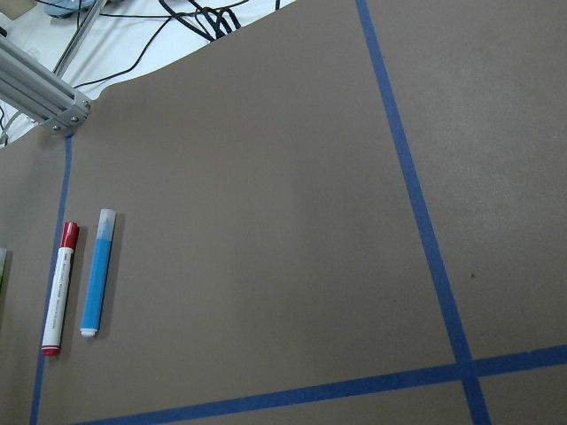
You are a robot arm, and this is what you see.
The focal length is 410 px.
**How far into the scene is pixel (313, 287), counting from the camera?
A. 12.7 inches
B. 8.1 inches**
A

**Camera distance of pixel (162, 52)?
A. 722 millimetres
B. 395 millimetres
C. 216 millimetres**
A

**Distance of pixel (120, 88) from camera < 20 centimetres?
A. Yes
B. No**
B

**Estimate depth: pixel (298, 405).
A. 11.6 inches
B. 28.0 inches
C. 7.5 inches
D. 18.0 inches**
A

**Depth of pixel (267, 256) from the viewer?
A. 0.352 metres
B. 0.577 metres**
A

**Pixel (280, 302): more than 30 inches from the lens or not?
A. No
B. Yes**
A

